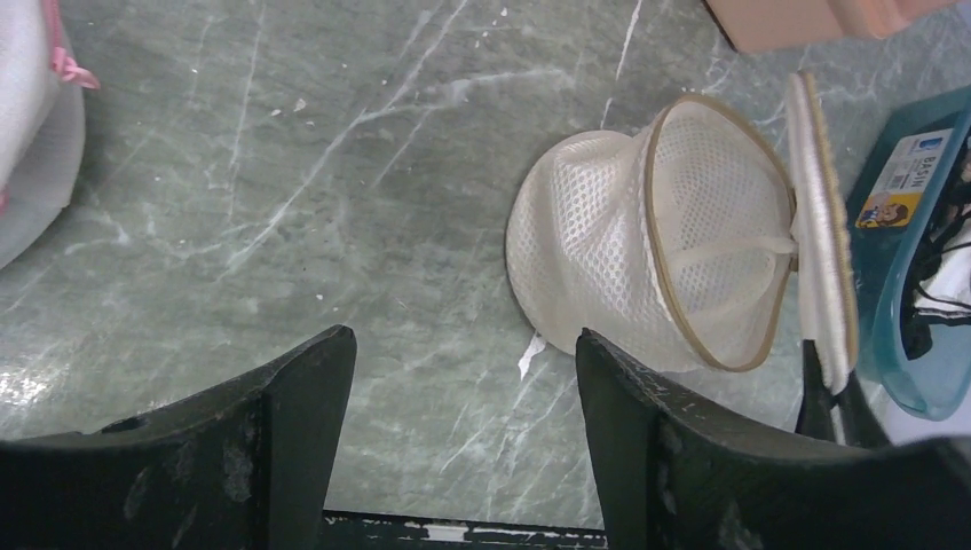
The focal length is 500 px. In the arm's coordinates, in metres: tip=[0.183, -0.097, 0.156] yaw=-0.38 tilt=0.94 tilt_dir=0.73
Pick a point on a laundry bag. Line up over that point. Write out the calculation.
Laundry bag: at (41, 105)
Where the gripper would land: (334, 289)
Error right in the picture: about -0.109 m
Error up in the picture: about 0.071 m
Picture right, in the arm's axes = (cos(yaw), sin(yaw)) = (cos(-0.38), sin(-0.38)) = (0.929, -0.371)
Picture up, in the arm's axes = (-sin(yaw), cos(yaw)) = (0.371, 0.929)
Move = error right * picture right + error up * picture up = -0.109 * (0.929, -0.371) + 0.071 * (0.371, 0.929) = (-0.075, 0.106) m
Target = tip + move = (0.183, -0.097) + (-0.075, 0.106) = (0.108, 0.009) m
Length of the move = sqrt((-0.075)^2 + 0.106^2) = 0.130 m
Lined up before moving (within 0.02 m)? 0.130 >= 0.02, so no
